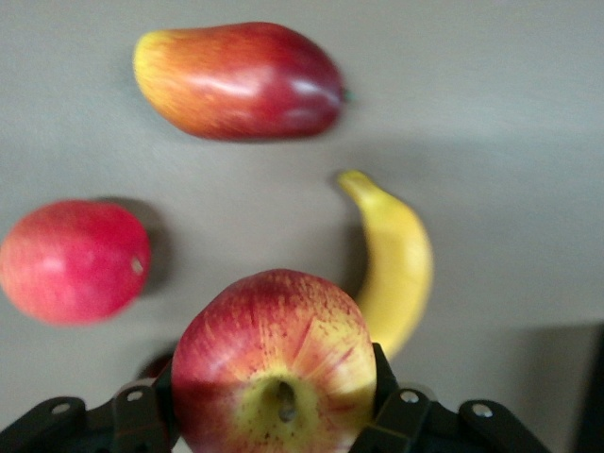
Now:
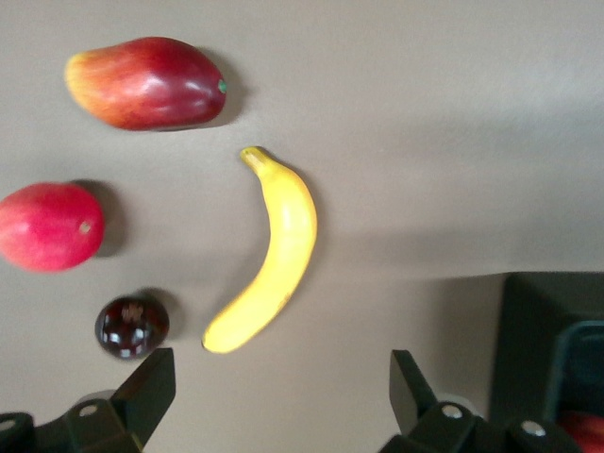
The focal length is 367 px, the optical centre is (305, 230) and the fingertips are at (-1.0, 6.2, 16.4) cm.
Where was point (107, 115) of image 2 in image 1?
[193, 117]
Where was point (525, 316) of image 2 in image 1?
out of view
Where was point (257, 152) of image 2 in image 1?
[361, 177]
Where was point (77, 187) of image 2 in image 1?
[120, 208]
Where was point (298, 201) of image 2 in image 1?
[418, 239]
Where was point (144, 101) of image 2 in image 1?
[258, 103]
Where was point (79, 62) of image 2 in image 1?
[163, 43]
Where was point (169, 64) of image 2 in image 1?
[296, 59]
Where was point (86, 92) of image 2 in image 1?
[171, 85]
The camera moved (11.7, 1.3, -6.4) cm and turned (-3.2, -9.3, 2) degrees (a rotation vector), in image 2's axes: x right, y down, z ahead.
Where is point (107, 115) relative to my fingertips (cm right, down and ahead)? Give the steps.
Same point in image 1: (193, 117)
Lens distortion: small
With the camera's turn undone = (193, 117) rotated by (3.2, 9.3, -2) degrees = (250, 102)
Disparity in x = 250 - 107 = 143 px
Pixels from centre = 250 - 305 = -55 px
Depth = (focal length * move right - pixels from centre * move ahead) / disparity = (367 * 11.7 - (-55) * (-6.4)) / 143 = (4293.9 - 352) / 143 = 3941.9 / 143 = 27.6 cm
Right of the camera: about -15.1 cm
Down from the camera: about -8.7 cm
From the fingertips = (right, down, depth) - fingertips = (-15.1, -8.7, 27.6) - (-1.0, 6.2, 16.4) = (-14.1, -14.9, 11.2) cm
If I closed now, would that point be between the fingertips? no
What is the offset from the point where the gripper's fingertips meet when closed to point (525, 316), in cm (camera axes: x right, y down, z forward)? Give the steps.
Same point in image 1: out of view, so can't triangulate
Estimated depth: about 28.0 cm
Right of the camera: about 17.0 cm
Down from the camera: about 6.6 cm
From the fingertips = (right, down, depth) - fingertips = (17.0, 6.6, 28.0) - (-1.0, 6.2, 16.4) = (18.0, 0.4, 11.6) cm
If I closed now, would that point be between the fingertips? no
